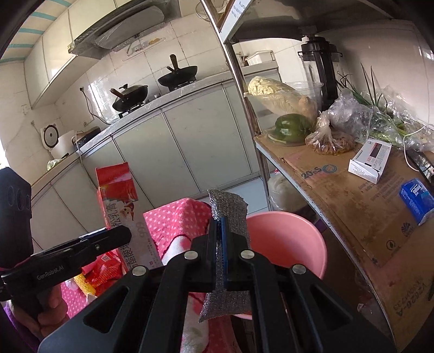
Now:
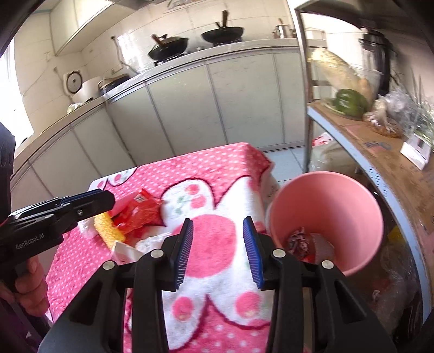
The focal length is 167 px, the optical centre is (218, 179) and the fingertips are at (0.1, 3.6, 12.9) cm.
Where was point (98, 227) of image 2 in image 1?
[77, 282]
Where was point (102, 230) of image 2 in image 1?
[79, 284]
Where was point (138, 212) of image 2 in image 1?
[104, 269]
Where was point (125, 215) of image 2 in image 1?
[96, 272]
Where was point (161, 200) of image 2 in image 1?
[121, 259]
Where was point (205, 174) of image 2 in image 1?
[153, 233]
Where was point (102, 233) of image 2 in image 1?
[80, 287]
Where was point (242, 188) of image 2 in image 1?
[175, 247]
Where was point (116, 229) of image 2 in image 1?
[88, 284]
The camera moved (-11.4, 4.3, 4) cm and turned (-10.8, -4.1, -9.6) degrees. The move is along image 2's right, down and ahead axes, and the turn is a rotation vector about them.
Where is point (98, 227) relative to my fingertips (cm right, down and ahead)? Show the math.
In image 1: (77, 282)
Lens distortion: too large to triangulate
Depth ≈ 22.9 cm
Right of the camera ≈ -20.9 cm
Down from the camera ≈ 8.4 cm
Offset = (right, down, depth) - fingertips = (-20.9, 8.4, 22.9) - (0.1, 3.6, 12.9) = (-21.0, 4.8, 10.0) cm
Would closing now pinch that exact spot? no
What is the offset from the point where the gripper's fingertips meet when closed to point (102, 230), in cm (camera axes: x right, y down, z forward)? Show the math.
In image 1: (79, 284)
Lens distortion: too large to triangulate
Depth ≈ 22.5 cm
Right of the camera ≈ -19.8 cm
Down from the camera ≈ 8.6 cm
Offset = (right, down, depth) - fingertips = (-19.8, 8.6, 22.5) - (0.1, 3.6, 12.9) = (-19.9, 5.0, 9.6) cm
Would closing now pinch that exact spot? no
